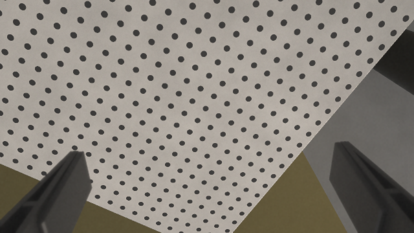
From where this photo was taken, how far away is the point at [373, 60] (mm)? 310 millimeters
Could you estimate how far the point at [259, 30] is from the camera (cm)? 29 centimeters
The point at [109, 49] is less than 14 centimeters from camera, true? no
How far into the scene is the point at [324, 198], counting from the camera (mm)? 1259 millimeters
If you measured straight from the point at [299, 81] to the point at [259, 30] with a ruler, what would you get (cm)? 6 centimeters
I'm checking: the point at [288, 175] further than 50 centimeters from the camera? yes
